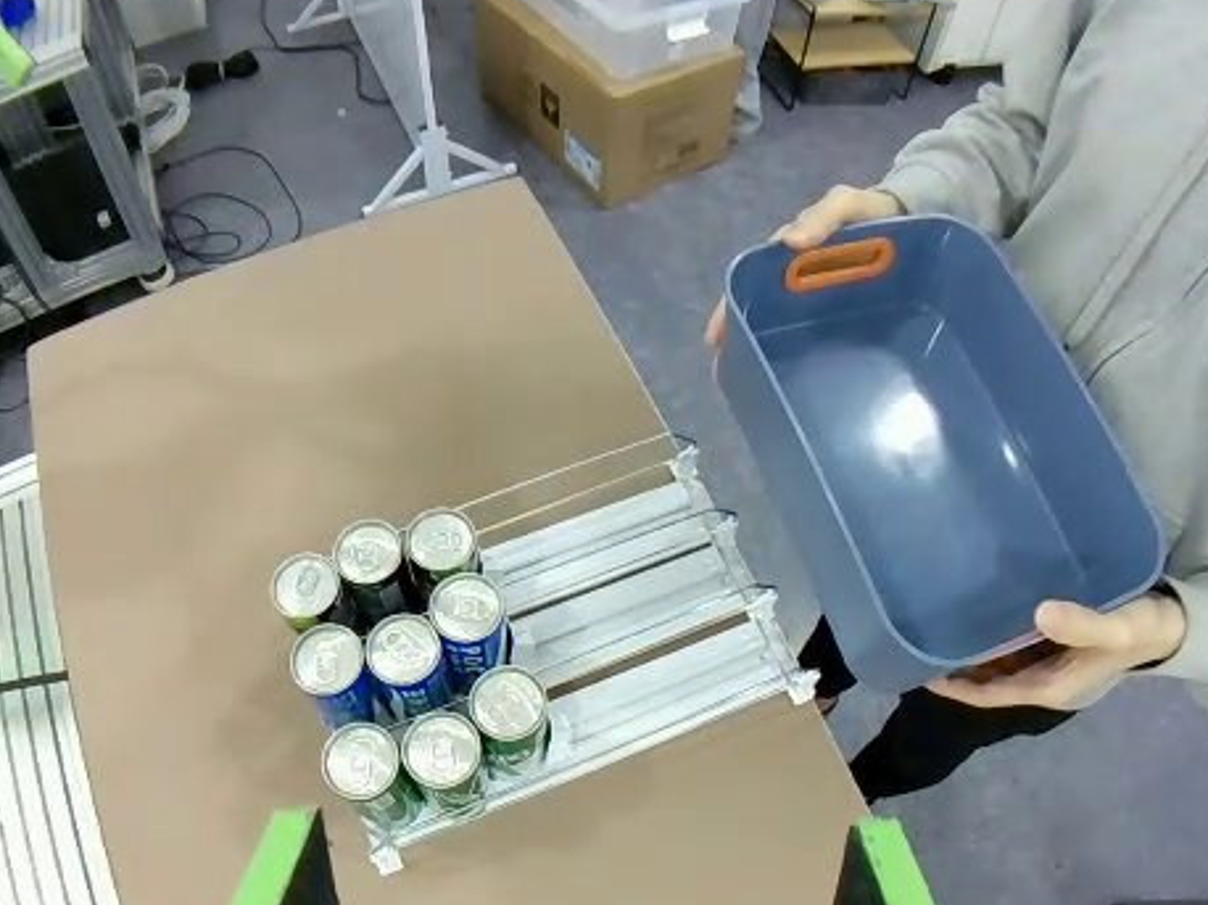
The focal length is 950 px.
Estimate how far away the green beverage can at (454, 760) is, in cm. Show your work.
Actual size: about 5.0 cm
Edge pixels: (405, 765), (481, 758)
Apparent size = sqrt((481 - 405)^2 + (765 - 758)^2) = 76 px
Distance = focal length * actual size / apparent size = 950 * 5.0 / 76 = 62.5 cm
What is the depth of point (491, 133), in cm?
228.3
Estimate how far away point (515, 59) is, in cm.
206.0
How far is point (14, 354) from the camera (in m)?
1.959
